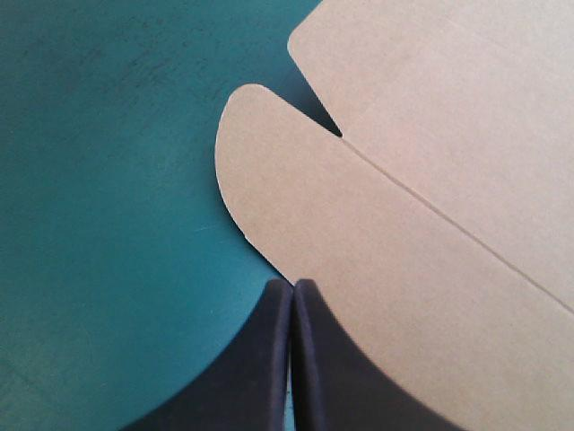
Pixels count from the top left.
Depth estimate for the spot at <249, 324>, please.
93mm.
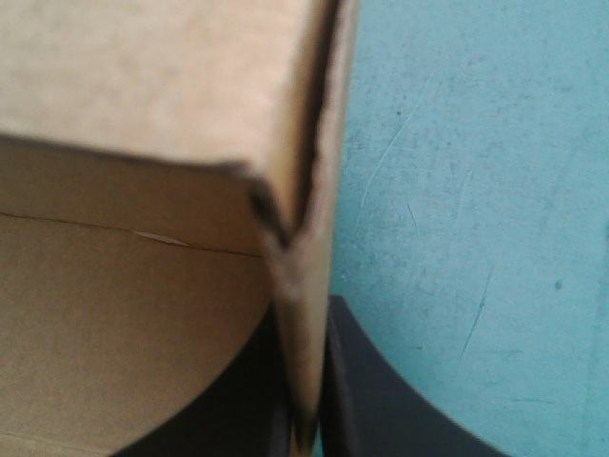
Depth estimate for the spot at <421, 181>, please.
245mm.
